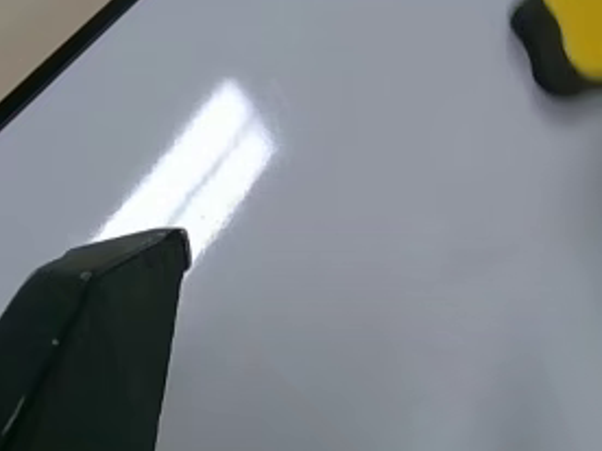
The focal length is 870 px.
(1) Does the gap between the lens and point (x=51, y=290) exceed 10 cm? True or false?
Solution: false
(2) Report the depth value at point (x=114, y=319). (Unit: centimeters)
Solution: The camera is 8.2 cm from point (x=114, y=319).
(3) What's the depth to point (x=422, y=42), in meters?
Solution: I'd say 0.235 m.
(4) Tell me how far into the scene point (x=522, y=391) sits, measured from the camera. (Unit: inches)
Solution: I'd say 7.8 in.
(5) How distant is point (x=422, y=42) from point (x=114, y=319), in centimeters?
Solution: Roughly 17.1 cm in a straight line.
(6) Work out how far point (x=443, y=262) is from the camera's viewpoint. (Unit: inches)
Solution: Point (x=443, y=262) sits about 8.1 in away.
